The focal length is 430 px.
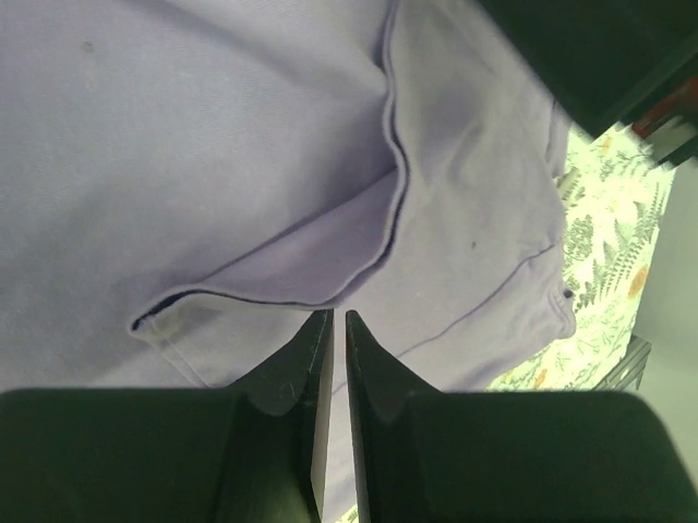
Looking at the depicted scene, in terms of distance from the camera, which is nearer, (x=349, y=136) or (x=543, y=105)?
(x=349, y=136)

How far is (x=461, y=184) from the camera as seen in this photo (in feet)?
0.69

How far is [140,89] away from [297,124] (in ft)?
0.17

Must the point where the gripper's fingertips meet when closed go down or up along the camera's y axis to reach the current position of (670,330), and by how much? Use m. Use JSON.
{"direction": "down", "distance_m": 0.064}

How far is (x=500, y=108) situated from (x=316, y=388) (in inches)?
6.90

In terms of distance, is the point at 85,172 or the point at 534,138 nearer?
the point at 85,172

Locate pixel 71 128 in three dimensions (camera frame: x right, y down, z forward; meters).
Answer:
(-0.071, -0.037, 0.112)

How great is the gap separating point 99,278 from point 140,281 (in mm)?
12

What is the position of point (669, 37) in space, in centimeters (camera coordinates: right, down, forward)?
(7.5, -5.2, 9.6)

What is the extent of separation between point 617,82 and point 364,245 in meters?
0.10

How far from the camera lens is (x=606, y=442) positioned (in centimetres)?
3.1

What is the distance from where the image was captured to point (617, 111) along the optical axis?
105 millimetres

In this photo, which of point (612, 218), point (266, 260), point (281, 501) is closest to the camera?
point (281, 501)

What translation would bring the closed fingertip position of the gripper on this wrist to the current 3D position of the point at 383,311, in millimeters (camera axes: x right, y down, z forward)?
(23, 5, 63)

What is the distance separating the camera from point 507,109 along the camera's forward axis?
0.697 ft

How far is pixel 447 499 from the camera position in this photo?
32mm

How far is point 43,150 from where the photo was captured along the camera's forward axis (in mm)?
110

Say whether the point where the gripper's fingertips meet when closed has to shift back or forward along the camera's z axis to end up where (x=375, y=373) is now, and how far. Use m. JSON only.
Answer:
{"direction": "back", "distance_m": 0.061}

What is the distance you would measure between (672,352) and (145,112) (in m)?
0.66

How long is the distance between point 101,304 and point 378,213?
0.10m

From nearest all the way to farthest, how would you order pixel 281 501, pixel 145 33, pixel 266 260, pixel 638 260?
pixel 281 501
pixel 145 33
pixel 266 260
pixel 638 260

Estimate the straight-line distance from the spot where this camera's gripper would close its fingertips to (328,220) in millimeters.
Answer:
40

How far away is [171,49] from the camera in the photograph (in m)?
0.12

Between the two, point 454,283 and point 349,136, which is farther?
point 454,283

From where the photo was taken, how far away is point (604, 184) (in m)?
0.32

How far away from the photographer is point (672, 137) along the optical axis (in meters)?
0.11

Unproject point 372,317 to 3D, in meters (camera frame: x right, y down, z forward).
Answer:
(0.016, 0.025, 0.208)
